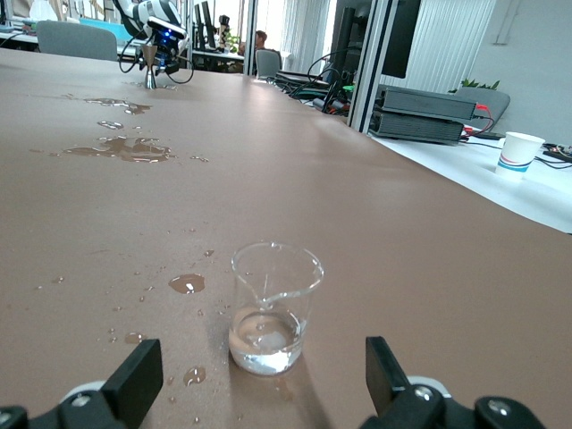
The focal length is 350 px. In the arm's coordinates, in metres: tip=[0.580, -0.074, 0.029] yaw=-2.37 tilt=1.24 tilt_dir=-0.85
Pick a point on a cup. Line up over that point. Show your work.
Cup: at (279, 276)
Where the gripper would land: (256, 396)
Gap right in the picture ~ 0.011 m
Gap up in the picture ~ 0.106 m
Picture right, in the arm's axes = (cos(yaw), sin(yaw)) = (cos(-2.37), sin(-2.37)) = (-0.717, -0.697)
Picture up, in the arm's axes = (-sin(yaw), cos(yaw)) = (0.697, -0.717)
Move = gap right * picture right + gap up * picture up = 0.011 * (-0.717, -0.697) + 0.106 * (0.697, -0.717) = (0.066, -0.084) m
New position = tip + move = (0.580, -0.074) + (0.066, -0.084) = (0.646, -0.158) m
Length of the move = sqrt(0.066**2 + (-0.084)**2) = 0.107 m
Lined up before moving (within 0.02 m)? 0.107 >= 0.02, so no
